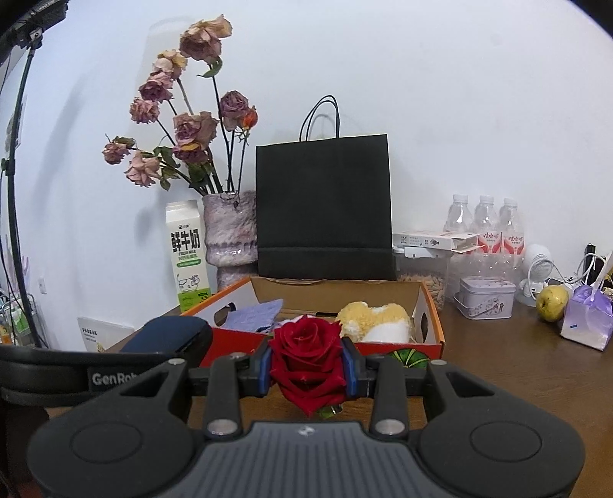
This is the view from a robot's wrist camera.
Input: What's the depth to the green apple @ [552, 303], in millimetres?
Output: 370mm.
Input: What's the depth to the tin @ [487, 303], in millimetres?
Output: 439mm.
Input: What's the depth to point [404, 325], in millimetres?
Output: 332mm.
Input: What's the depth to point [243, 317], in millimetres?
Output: 430mm.
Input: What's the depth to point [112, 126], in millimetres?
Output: 684mm.
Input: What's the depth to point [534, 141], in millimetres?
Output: 444mm.
